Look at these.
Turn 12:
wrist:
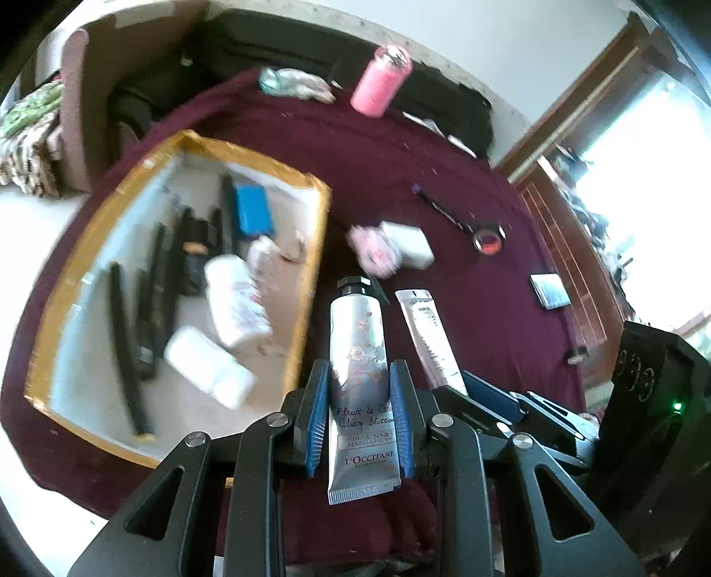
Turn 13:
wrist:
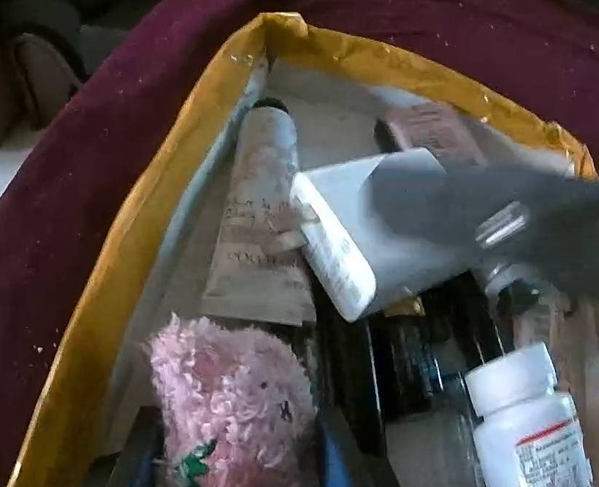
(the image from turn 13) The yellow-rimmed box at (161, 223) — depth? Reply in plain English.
Roughly 0.137 m from the viewpoint.
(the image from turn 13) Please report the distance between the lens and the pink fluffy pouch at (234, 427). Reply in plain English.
Around 0.093 m.
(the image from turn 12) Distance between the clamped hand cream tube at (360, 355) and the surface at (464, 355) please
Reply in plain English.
Around 0.229 m.
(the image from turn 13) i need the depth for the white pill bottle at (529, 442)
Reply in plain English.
Depth: 0.106 m.
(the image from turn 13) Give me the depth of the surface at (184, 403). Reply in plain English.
It's roughly 0.096 m from the lens.
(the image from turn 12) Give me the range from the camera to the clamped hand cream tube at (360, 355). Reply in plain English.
That's 0.116 m.
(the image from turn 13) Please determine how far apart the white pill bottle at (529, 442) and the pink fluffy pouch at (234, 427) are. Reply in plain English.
Somewhere around 0.084 m.
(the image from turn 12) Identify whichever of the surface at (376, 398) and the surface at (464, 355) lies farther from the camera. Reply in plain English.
It would be the surface at (464, 355).
